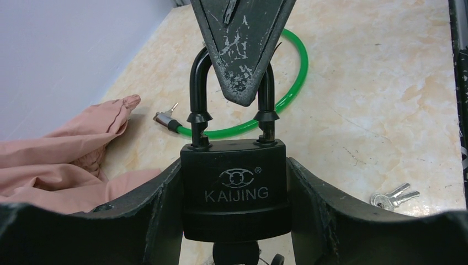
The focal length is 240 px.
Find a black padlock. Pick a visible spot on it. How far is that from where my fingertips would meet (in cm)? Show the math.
Where the fingertips would meet: at (237, 163), depth ≈ 14.9 cm
Black padlock: at (236, 203), depth ≈ 11.4 cm
Forward = object depth − fingertip depth = 11.4 − 14.9 = -3.5 cm
Right of the fingertips ≈ -0.1 cm
Down from the fingertips ≈ 1.5 cm
Straight-line distance = √(forward² + right² + down²) = √((-3.5)² + (-0.1)² + 1.5²) = 3.8 cm
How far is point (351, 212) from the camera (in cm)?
6.6
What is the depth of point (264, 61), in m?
0.105
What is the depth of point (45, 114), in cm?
53.8
